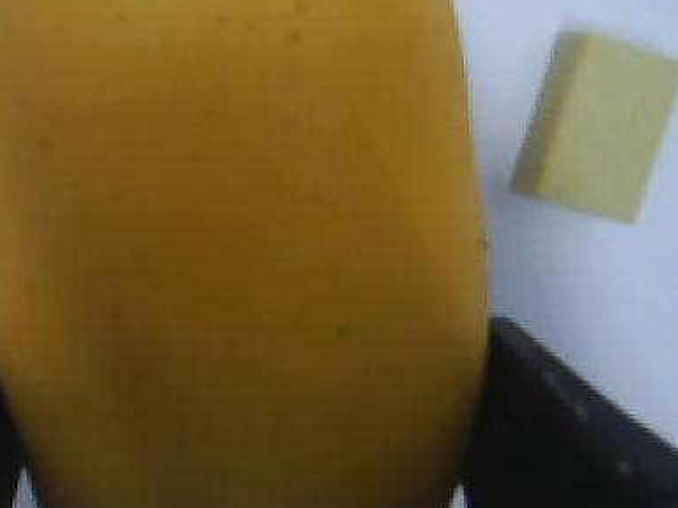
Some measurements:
The real width of the eraser is roughly 24 millimeters.
Of the eraser and the yellow mango, the more distant from the viewpoint is the eraser.
The segment joining the eraser at column 600, row 124 and the yellow mango at column 193, row 160 has a length of 115 millimeters.
